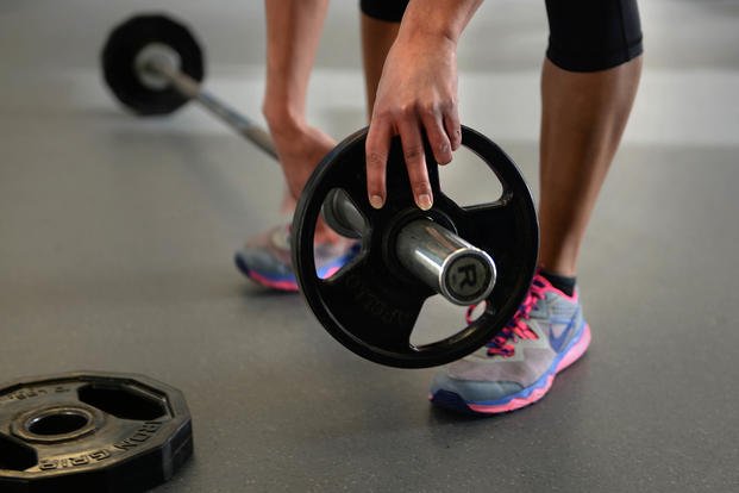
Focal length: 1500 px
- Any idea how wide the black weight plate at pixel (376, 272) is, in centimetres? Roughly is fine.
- 25 cm
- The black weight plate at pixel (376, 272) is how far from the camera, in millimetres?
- 1537 mm
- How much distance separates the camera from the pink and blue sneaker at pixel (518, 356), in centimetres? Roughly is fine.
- 171 cm
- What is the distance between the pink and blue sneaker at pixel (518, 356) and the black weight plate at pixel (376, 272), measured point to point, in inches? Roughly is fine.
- 10 in
